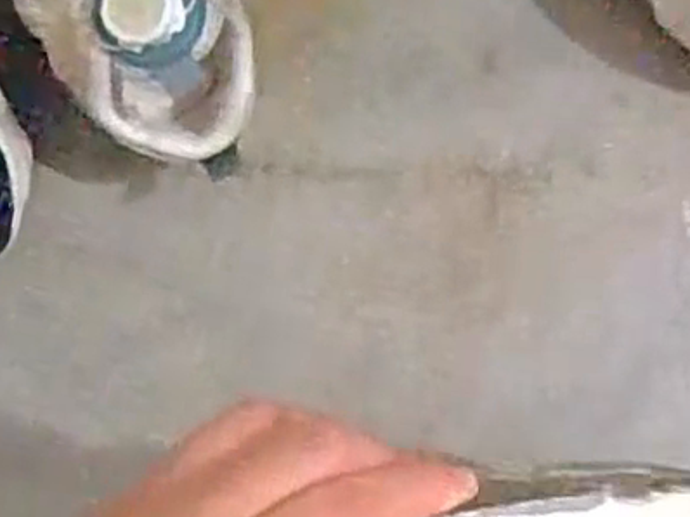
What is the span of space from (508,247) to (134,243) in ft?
0.585

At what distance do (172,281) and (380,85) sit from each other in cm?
13.7

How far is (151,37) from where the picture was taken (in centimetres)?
42.1

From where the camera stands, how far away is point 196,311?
0.543 m

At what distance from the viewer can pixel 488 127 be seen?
0.539 meters

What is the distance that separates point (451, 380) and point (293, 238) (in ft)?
0.328

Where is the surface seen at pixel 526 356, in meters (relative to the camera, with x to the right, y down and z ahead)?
(0.086, 0.046, 0.526)

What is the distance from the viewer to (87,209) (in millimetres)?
543

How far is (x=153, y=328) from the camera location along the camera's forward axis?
544 millimetres

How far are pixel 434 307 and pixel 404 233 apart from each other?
0.125 feet

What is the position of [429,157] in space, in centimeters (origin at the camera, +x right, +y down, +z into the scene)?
(4.1, -4.9, 53.7)

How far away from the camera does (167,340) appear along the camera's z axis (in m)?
0.542

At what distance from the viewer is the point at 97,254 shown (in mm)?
543

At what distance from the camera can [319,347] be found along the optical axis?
0.531 m

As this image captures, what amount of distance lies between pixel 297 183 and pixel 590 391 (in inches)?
6.66

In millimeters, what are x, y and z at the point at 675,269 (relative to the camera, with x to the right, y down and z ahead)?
(158, 5, 526)

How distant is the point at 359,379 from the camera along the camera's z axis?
52.7cm

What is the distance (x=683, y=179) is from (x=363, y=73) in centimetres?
16.3
